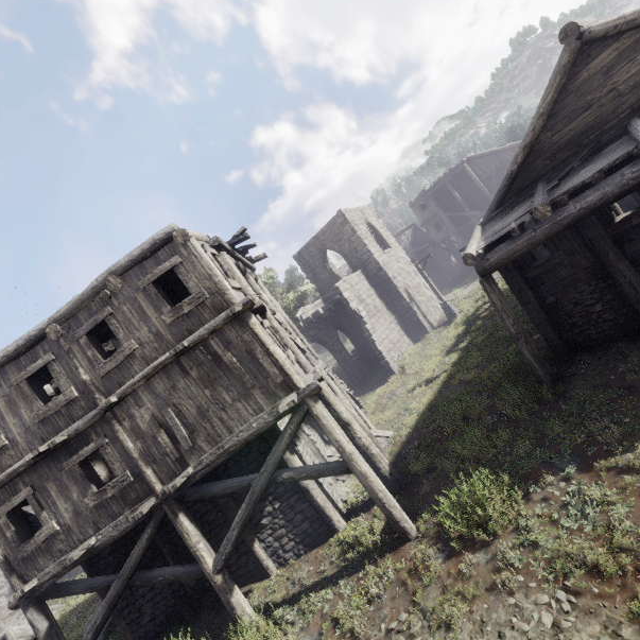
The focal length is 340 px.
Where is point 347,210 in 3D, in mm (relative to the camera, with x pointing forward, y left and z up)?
(26188, -2127, 8471)

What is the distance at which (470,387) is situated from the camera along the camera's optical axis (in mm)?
14110

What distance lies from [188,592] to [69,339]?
8788 millimetres

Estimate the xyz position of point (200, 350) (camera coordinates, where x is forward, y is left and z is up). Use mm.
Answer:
(8992, 3180, -808)

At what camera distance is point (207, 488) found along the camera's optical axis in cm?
909

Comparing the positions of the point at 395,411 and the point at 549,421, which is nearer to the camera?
the point at 549,421

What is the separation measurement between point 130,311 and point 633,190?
495 inches

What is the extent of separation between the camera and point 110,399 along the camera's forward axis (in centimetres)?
882

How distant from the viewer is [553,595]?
5.46m

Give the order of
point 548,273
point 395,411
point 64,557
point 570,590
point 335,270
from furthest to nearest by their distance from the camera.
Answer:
point 335,270 > point 395,411 > point 548,273 > point 64,557 > point 570,590

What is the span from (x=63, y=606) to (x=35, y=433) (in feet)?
72.0

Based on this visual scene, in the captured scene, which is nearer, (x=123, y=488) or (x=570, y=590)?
(x=570, y=590)

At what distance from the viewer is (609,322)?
34.8 feet

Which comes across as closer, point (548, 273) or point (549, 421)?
point (549, 421)

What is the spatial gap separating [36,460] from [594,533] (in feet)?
41.8

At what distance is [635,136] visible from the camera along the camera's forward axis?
7656 millimetres

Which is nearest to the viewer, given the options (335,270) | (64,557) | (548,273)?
(64,557)

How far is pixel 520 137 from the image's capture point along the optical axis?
45.5 meters

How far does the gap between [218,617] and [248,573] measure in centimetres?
131

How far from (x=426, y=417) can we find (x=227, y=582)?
8908mm

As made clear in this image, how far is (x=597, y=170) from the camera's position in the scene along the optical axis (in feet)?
26.3

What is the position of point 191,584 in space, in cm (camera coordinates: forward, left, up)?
(1096, 413, -848)

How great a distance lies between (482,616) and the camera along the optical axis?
19.3 feet
